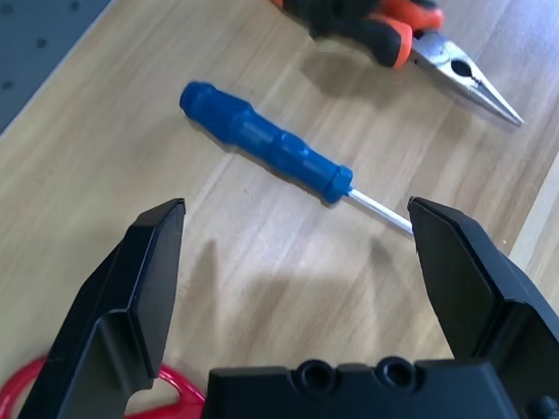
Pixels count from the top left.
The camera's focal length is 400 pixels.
* **range to point <114, 359> (m):** 0.082
* **lens-to-point <66, 418> distance (m):** 0.063
* **closer one (point <235, 386>, point <389, 169>):** point <235, 386>
* **point <235, 386>–point <389, 169> distance (m):** 0.155
